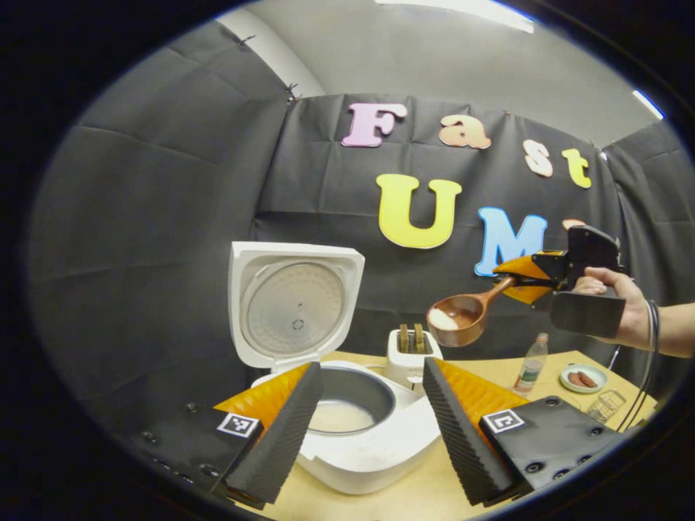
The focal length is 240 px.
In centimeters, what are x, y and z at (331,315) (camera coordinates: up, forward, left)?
(-12.9, 46.6, 3.5)

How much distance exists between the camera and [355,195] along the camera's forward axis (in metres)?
0.958

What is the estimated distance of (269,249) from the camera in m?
0.322

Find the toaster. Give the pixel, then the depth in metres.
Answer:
(413, 353), 0.527 metres

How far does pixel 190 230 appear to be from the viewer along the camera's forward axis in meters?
0.666

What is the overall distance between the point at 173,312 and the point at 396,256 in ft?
2.900

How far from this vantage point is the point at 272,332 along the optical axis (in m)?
0.381

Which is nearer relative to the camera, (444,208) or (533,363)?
(533,363)

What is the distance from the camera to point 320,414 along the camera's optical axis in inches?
15.47

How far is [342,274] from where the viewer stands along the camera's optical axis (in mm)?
444

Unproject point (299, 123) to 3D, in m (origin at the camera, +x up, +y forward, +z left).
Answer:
(0.838, 1.025, 0.278)

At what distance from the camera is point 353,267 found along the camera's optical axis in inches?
17.89

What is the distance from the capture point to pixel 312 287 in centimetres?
41.2

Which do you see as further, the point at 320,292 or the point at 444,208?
the point at 444,208

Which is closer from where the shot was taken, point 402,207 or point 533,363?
point 533,363

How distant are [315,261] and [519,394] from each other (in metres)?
0.710

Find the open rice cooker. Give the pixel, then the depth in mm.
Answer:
(351, 424), 361 mm

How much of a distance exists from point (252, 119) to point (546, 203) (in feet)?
4.857

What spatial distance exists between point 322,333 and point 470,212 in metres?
0.815
